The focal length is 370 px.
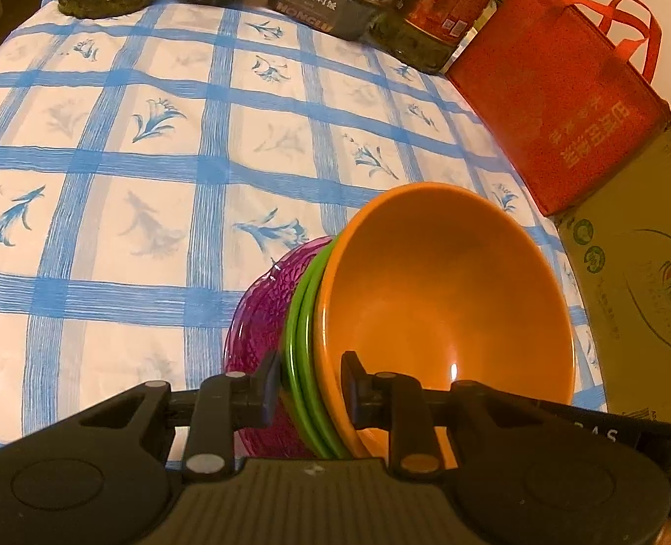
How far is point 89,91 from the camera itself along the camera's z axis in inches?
10.41

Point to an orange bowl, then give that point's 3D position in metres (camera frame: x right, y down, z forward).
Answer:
(440, 293), at (0.061, 0.012, 0.206)

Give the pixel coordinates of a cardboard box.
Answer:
(652,293)

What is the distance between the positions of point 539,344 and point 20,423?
1.018ft

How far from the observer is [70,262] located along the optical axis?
204mm

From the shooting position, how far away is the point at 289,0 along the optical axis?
1.453 feet

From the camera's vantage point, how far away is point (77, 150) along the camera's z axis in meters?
0.238

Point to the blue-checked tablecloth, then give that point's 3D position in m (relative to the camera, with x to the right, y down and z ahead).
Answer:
(125,204), at (-0.156, -0.052, 0.240)

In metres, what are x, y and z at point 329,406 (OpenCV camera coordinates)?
(-0.002, 0.043, 0.111)

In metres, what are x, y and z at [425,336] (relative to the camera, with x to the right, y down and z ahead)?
(0.052, 0.037, 0.205)

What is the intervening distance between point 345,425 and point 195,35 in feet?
1.514

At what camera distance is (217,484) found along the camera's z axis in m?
0.053

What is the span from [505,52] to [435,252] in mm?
502

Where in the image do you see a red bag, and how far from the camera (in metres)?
[563, 81], 0.410 metres

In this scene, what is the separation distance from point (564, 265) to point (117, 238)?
1.808ft

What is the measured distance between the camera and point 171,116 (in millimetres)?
291

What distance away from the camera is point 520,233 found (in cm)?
17.7

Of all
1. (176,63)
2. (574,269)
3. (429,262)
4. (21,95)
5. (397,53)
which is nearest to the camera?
(429,262)

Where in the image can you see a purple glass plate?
(259, 316)

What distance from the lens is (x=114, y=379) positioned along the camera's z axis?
19.0 centimetres

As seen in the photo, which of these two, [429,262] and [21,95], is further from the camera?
[21,95]
